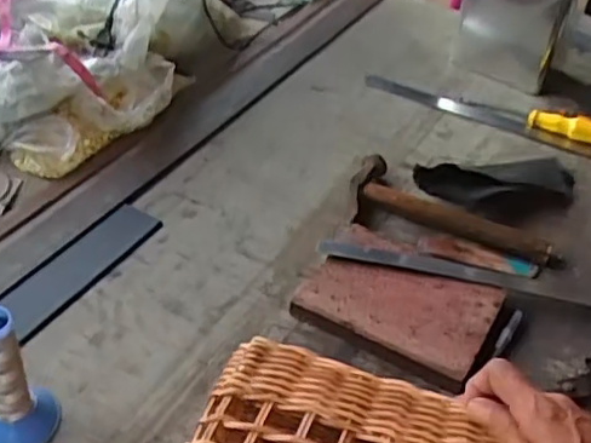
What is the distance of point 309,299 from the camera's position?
748 millimetres

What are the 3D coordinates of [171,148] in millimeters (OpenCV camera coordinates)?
(-162, -96, 976)

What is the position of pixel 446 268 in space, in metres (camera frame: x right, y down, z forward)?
(0.163, 0.050, 0.805)

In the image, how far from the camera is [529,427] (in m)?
0.477

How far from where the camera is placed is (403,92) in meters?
1.109

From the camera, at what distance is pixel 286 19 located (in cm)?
122.3

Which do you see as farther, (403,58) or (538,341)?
(403,58)

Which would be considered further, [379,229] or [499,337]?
[379,229]

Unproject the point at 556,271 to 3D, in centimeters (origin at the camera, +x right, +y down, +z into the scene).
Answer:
(29.1, 5.6, 82.8)

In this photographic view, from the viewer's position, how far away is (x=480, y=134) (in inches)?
40.52

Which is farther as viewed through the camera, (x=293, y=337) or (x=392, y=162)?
(x=392, y=162)

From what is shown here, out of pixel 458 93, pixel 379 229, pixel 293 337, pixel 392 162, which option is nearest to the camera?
pixel 293 337

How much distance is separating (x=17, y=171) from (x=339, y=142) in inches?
15.99

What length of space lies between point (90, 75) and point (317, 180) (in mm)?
304

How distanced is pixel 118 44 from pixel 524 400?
670 mm

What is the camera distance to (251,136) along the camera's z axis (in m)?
0.954

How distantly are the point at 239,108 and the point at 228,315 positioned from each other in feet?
1.339

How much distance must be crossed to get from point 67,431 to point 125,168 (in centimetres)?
36.2

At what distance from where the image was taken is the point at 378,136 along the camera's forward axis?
40.41 inches

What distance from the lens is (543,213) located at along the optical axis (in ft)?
2.929

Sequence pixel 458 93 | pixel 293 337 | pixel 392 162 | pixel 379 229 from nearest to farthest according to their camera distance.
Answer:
pixel 293 337, pixel 379 229, pixel 392 162, pixel 458 93

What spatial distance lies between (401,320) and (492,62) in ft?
1.967

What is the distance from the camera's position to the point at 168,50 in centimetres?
104.4
